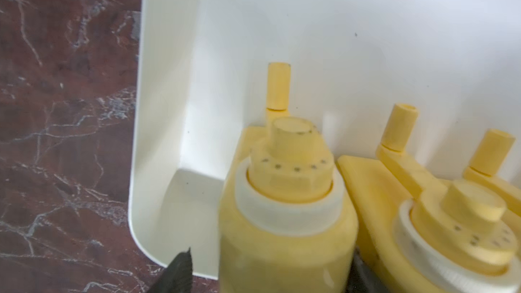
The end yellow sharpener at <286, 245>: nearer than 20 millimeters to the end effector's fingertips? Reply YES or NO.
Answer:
NO.
